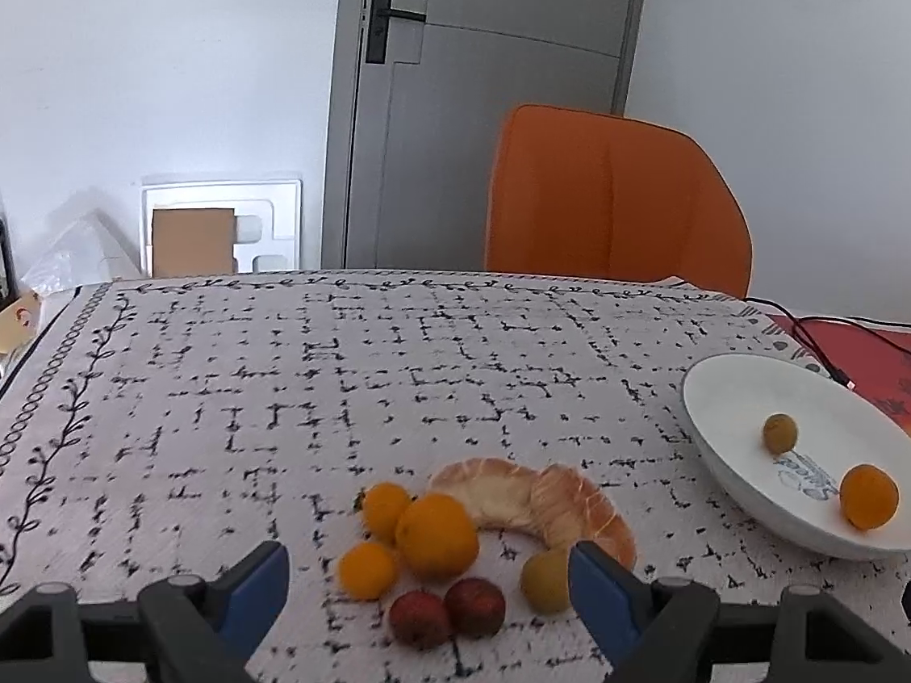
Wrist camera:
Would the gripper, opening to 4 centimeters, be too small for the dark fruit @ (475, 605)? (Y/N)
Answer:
N.
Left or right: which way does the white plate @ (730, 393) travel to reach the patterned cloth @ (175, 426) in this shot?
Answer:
Left.
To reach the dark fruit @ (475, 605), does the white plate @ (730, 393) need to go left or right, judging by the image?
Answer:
Left.
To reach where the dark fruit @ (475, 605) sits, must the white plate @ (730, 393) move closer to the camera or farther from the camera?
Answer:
Closer.
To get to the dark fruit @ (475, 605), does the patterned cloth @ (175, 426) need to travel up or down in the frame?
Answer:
Down.
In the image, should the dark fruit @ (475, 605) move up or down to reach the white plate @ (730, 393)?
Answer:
Up.
